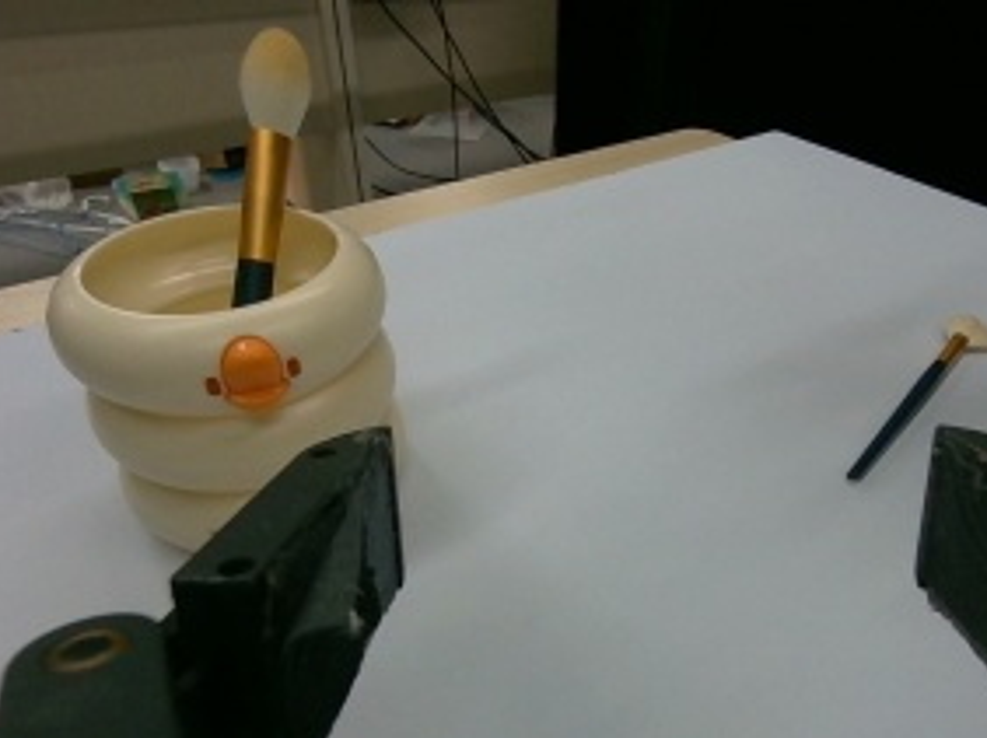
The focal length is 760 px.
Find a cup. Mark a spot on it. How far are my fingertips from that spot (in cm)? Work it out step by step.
Where the fingertips would meet: pixel (666, 470), depth ≈ 11.4 cm
Cup: pixel (222, 386), depth ≈ 21.8 cm
Forward = object depth - fingertip depth = 21.8 - 11.4 = 10.4 cm
Right of the fingertips ≈ -11.9 cm
Down from the fingertips ≈ -1.7 cm
Straight-line distance = √(forward² + right² + down²) = √(10.4² + (-11.9)² + (-1.7)²) = 15.9 cm
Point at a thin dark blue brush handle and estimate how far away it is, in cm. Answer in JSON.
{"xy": [918, 393], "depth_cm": 37.1}
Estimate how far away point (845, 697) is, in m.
0.241
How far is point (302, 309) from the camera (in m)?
0.227
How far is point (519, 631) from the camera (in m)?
0.253
